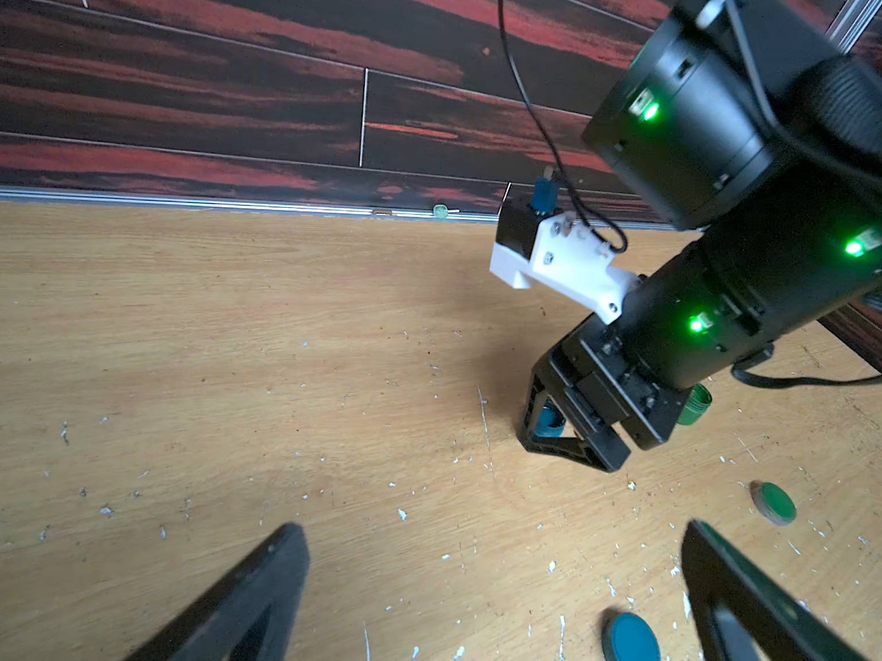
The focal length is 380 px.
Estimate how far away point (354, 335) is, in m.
0.355
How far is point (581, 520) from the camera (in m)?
0.292
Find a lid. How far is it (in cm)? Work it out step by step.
Position in the image: (630, 637)
Edges: (600, 635), (654, 635)
Size in pixels = 654 - 600 = 54 px
Physical size ≈ 3.4 cm
Depth = focal length * physical size / size in pixels = 380 * 3.4 / 54 = 23.9 cm
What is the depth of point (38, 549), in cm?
19.9
